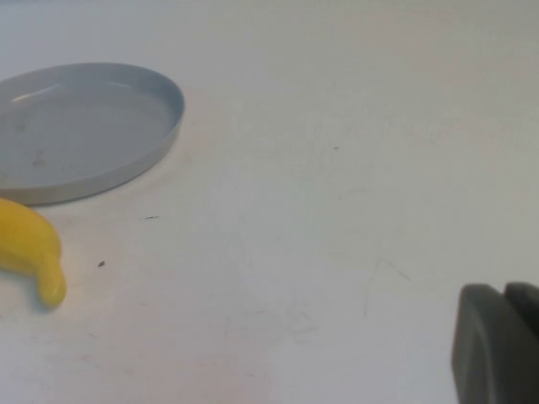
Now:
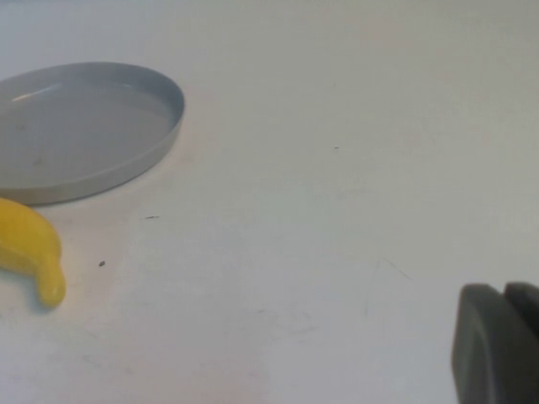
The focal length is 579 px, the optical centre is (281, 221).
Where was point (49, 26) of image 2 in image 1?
[48, 26]
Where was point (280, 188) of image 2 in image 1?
[280, 188]
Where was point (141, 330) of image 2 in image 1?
[141, 330]
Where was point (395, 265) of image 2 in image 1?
[396, 265]
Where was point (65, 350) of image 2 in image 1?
[66, 351]
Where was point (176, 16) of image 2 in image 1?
[175, 17]
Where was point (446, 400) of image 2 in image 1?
[447, 400]
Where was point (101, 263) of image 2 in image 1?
[101, 263]
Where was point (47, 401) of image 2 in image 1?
[48, 401]
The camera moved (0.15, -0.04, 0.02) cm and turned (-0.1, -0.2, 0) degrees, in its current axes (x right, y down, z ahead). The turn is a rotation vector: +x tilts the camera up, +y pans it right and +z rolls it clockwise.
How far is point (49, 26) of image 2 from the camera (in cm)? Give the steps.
Match in image 1: (48, 26)
Lens distortion: small
With the camera's turn undone = (48, 26) rotated by (0.1, 0.2, 0) degrees = (50, 25)
Parallax in x = 50 - 49 = 1 px, too small to triangulate
Depth by eye ≈ 68.1 cm
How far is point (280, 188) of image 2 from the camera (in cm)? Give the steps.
Match in image 1: (280, 188)
Lens distortion: small
With the camera's turn undone = (280, 188) rotated by (0.1, 0.2, 0) degrees = (282, 187)
Parallax in x = 282 - 280 = 2 px, too small to triangulate
Depth by eye ≈ 40.8 cm
